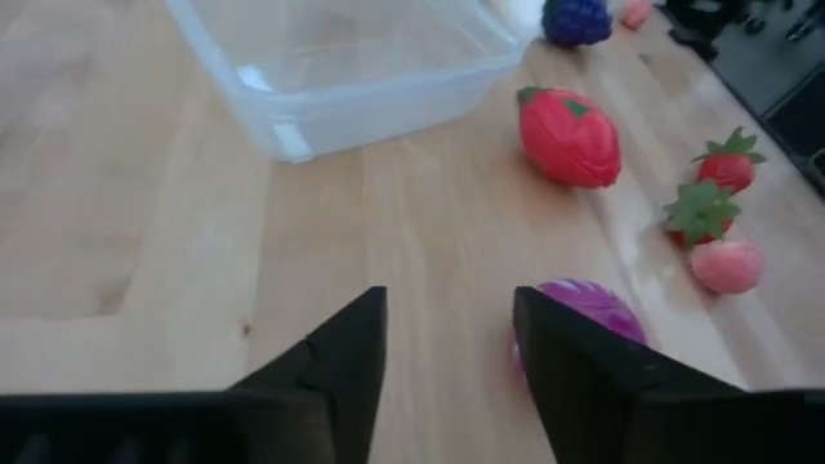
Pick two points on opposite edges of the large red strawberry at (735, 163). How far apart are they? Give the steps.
Physical size ≈ 3.6 cm
Opposite edges: (706, 145), (754, 175)
Apparent size = √((754 - 706)² + (175 - 145)²) = 57 px
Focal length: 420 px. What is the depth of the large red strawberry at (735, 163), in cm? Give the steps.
Depth = focal length · physical size / apparent size = 420 · 3.6 / 57 = 26.5 cm
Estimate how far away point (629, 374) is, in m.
0.062
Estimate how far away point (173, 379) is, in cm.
14.7
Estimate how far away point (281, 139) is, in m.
0.193
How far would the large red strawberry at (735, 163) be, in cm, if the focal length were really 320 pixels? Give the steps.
Depth = focal length · physical size / apparent size = 320 · 3.6 / 57 = 20.2 cm
